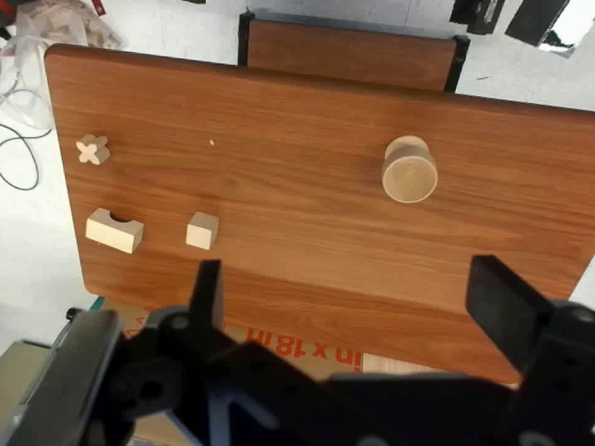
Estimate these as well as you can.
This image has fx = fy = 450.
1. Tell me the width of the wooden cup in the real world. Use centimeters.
4.7 cm.
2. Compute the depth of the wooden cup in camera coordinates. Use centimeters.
40.3 cm.
